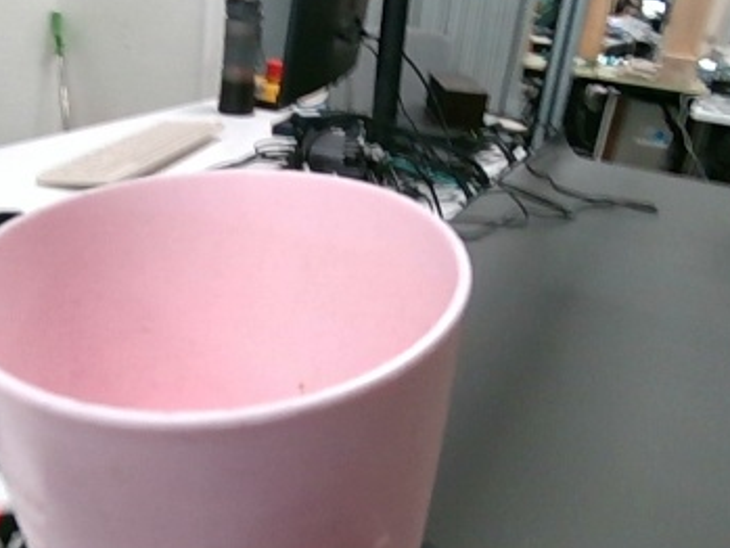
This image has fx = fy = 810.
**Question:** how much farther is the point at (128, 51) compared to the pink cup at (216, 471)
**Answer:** about 251.4 centimetres

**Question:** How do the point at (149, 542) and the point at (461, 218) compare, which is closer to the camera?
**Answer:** the point at (149, 542)

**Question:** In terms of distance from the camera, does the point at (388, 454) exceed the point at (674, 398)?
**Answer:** no

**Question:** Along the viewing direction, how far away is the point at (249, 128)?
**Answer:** about 156.4 centimetres

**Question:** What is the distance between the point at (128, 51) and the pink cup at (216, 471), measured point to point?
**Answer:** about 272.6 centimetres

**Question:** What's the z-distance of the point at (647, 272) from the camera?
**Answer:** about 103.5 centimetres

